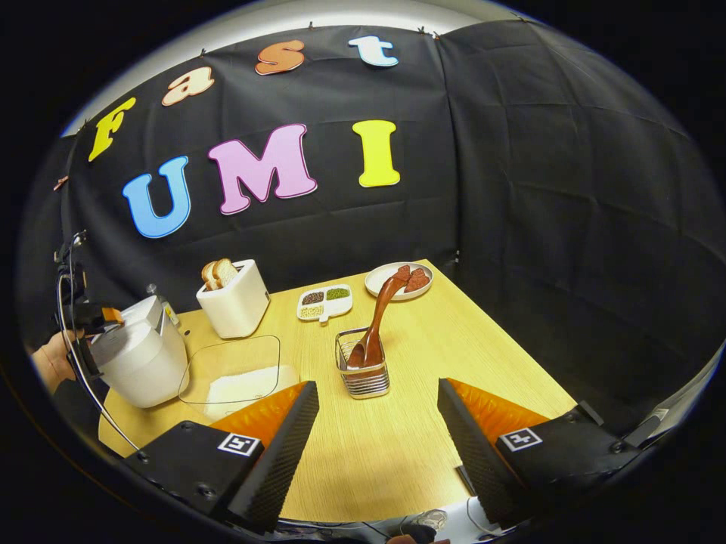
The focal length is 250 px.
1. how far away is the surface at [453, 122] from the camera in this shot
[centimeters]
77.0 centimeters, roughly.
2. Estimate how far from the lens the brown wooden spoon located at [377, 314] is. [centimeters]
Roughly 38.4 centimeters.
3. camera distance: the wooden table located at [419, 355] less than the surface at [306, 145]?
yes
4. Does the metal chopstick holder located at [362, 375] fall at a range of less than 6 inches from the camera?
no
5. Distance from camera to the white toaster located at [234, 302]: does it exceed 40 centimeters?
yes
